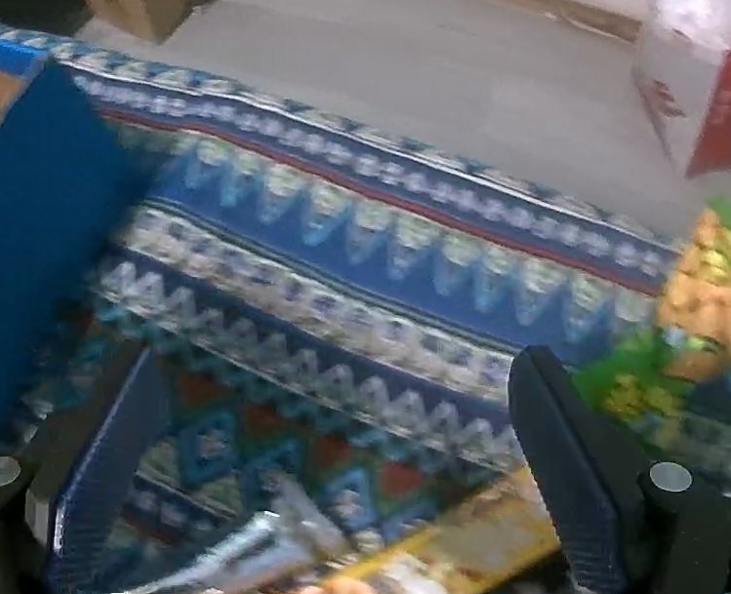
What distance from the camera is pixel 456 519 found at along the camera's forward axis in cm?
24.9

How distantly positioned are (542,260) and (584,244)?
0.02 m

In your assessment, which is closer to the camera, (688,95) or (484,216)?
(484,216)

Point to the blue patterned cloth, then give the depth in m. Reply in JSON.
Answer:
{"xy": [359, 235], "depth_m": 0.307}

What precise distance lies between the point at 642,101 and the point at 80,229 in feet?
2.45

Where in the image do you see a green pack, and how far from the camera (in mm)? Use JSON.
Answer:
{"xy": [720, 313], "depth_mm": 217}

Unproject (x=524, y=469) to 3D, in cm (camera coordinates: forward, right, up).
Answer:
(25.7, 7.1, -7.9)

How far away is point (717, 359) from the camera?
216 mm

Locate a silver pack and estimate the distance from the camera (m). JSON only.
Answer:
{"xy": [213, 567], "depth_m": 0.245}

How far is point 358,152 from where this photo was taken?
12.22 inches

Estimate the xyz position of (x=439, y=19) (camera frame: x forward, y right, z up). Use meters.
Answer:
(0.815, 0.114, 0.404)

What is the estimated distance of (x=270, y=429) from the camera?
28.6 centimetres

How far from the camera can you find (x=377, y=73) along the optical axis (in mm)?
793

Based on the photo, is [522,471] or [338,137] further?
[338,137]

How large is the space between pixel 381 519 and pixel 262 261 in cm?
14.2

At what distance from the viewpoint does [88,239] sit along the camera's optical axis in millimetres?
297

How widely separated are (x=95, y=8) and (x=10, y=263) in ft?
2.61

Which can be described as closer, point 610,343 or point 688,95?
point 610,343

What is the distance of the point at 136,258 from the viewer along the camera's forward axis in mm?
299

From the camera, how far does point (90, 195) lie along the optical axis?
28.5 centimetres
